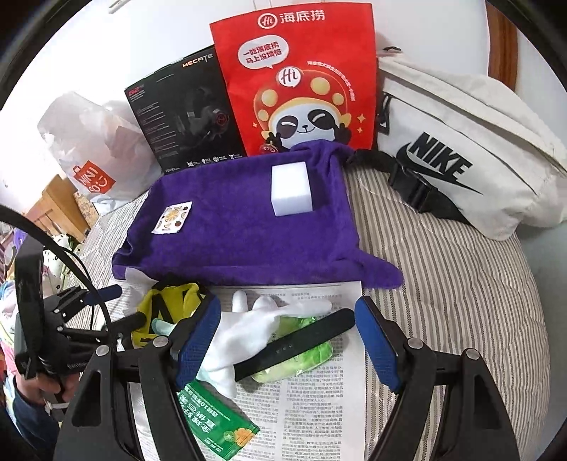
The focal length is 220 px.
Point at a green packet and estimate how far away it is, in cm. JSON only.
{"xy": [219, 416], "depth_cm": 14.7}
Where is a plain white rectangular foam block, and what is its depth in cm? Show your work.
Pixel: (290, 179)
Edges: (271, 191), (309, 186)
Size in the image = sqrt((309 - 271)^2 + (191 - 186)^2) = 38 px
Real size ≈ 5.0 cm
Depth = focal length * real size / size in the image = 220 * 5.0 / 38 = 28.9 cm
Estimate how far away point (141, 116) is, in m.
0.305
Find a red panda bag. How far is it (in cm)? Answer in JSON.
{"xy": [300, 71], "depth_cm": 24.3}
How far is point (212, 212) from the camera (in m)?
0.317
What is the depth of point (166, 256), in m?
0.283
